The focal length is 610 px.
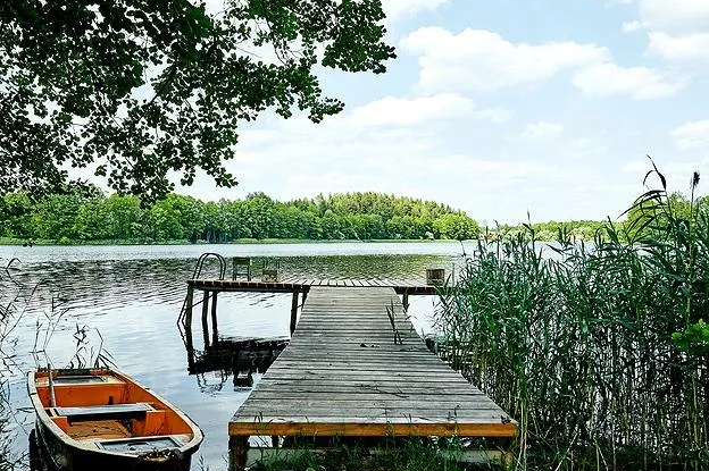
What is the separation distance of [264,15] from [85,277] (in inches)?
1157

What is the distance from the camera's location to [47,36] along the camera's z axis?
17.3ft

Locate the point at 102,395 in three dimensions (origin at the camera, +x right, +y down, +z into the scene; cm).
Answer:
(-353, 225, 852)

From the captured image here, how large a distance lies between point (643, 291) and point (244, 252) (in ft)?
227

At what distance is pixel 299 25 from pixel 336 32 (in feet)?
1.52

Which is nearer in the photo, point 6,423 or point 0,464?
point 0,464

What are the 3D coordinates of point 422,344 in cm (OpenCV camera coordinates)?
(96, 155, 880)

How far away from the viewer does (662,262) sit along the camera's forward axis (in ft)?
15.2

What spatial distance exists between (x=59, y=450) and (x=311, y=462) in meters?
3.25

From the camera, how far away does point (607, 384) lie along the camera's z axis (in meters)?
5.12

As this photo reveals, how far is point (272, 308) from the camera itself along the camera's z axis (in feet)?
83.7

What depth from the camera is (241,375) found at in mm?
13846

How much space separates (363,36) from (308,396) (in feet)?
13.4

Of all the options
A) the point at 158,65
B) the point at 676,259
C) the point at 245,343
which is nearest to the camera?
the point at 676,259

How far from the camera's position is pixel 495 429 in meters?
4.79

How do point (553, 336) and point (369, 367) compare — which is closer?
point (553, 336)

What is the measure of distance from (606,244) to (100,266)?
40.8m

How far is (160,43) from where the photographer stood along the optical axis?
15.6 ft

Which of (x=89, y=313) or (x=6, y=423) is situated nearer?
(x=6, y=423)

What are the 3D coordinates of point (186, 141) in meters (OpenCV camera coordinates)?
(-2.03, -1.14, 7.36)

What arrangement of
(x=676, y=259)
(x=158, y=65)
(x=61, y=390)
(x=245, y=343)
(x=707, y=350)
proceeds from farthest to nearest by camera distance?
(x=245, y=343), (x=61, y=390), (x=158, y=65), (x=676, y=259), (x=707, y=350)

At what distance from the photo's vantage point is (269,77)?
700 centimetres

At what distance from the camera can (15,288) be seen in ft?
89.5
